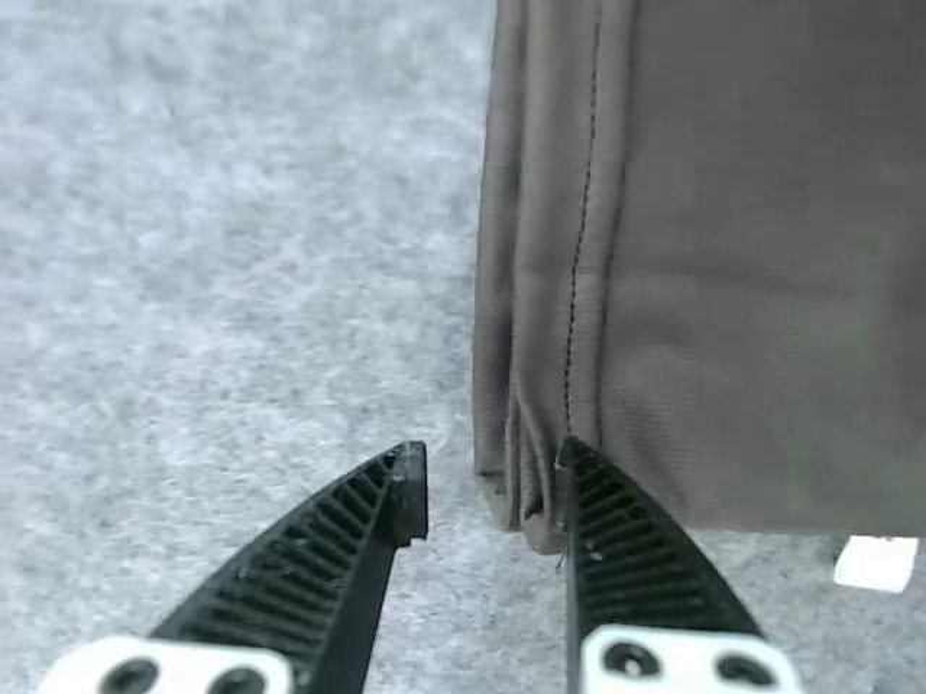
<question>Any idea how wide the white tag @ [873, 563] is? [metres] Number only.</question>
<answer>0.015</answer>
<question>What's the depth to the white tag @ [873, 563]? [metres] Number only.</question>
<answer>0.137</answer>
